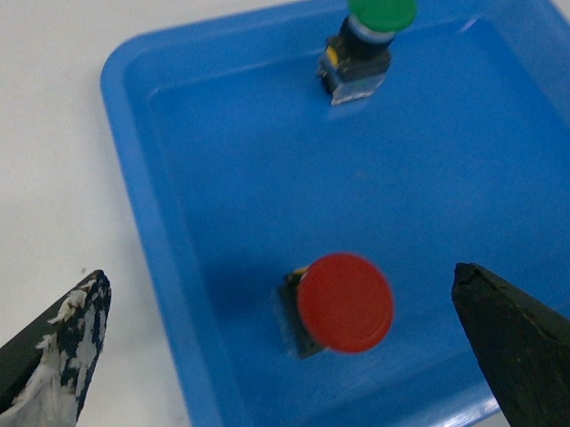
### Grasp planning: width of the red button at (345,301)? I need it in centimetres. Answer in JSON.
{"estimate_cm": 4.0}

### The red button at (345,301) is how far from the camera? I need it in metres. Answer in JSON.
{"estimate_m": 0.166}

